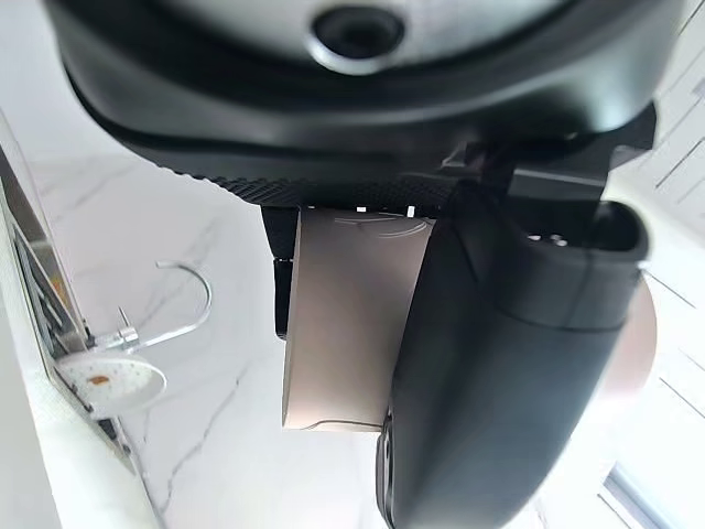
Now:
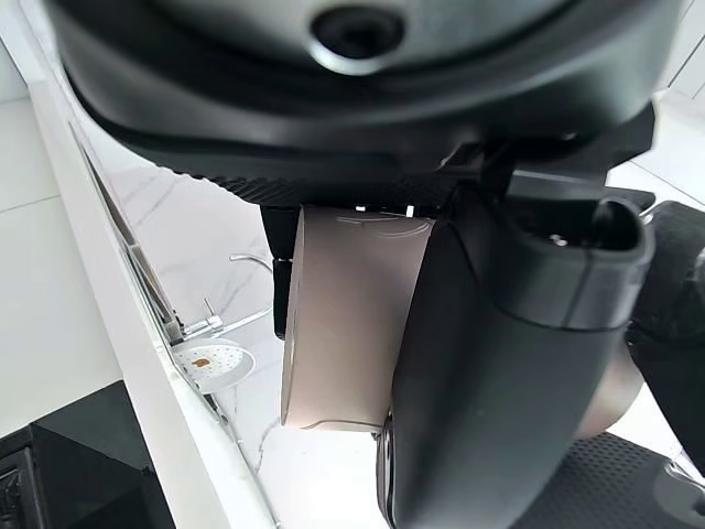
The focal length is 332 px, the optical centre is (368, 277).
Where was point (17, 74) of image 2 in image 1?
out of view
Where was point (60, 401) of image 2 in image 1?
out of view
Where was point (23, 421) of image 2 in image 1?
out of view
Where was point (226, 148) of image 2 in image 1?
on the gripper
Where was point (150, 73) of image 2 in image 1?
on the gripper
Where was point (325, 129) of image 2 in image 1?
on the gripper
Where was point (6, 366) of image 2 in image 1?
out of view
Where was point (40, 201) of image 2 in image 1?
out of view
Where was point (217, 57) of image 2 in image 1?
on the gripper
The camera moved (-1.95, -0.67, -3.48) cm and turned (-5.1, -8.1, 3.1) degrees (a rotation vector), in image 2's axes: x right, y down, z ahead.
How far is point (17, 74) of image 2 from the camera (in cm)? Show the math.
Match in image 1: out of view, so can't triangulate
Estimated depth ~ 68.4 cm
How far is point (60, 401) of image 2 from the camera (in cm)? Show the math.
Match in image 1: out of view, so can't triangulate
Estimated depth ~ 35.7 cm
